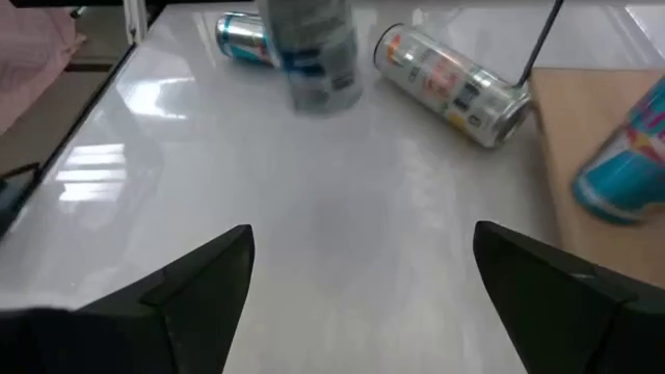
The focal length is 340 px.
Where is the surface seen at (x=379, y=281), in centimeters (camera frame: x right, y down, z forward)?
(3.8, 7.4, 25.9)

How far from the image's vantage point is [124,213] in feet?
1.028

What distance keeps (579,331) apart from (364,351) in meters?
0.189

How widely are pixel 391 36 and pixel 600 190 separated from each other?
9.07 inches

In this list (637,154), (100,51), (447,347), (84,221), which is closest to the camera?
(637,154)

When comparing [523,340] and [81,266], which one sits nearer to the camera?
[523,340]

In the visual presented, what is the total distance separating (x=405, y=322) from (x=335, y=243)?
81mm

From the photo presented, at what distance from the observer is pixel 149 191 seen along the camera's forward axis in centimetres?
32.5

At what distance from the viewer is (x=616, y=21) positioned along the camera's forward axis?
0.416m

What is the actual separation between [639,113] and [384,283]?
0.186m

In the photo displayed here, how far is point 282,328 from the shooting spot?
0.802 ft

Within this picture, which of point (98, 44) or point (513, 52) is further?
point (98, 44)

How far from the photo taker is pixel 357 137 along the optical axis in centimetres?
34.3

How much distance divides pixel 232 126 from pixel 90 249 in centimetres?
17.7

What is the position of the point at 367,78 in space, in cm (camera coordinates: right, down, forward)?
(4.3, -12.6, 39.4)

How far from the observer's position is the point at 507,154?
31.5 centimetres

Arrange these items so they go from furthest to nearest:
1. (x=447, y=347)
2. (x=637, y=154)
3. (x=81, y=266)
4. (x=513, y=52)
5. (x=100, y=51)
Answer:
(x=100, y=51) > (x=513, y=52) > (x=81, y=266) > (x=447, y=347) > (x=637, y=154)

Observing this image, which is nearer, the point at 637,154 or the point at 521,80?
the point at 637,154

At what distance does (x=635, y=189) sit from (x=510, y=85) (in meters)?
0.132

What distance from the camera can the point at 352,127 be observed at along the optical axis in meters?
0.351

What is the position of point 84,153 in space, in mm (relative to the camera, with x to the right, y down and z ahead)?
(-268, -35, 362)

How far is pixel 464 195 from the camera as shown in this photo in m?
0.294

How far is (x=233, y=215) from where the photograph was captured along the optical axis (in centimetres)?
30.2
